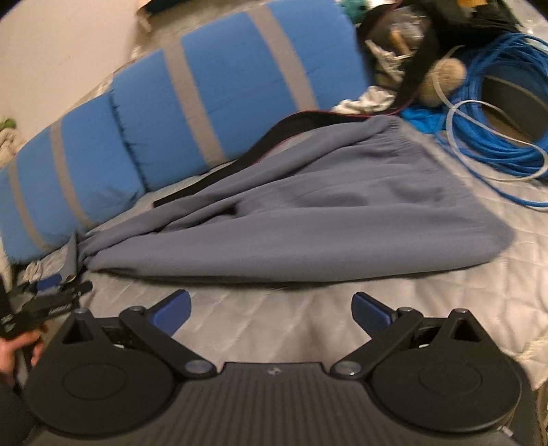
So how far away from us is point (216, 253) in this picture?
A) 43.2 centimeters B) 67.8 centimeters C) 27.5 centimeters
C
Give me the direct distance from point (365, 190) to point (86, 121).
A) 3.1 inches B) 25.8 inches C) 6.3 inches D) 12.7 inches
B
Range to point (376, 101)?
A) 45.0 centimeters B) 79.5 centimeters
A
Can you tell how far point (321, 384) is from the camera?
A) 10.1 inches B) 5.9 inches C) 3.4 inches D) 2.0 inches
D
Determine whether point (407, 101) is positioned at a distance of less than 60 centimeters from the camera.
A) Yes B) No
A
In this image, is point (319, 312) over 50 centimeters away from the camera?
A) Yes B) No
B
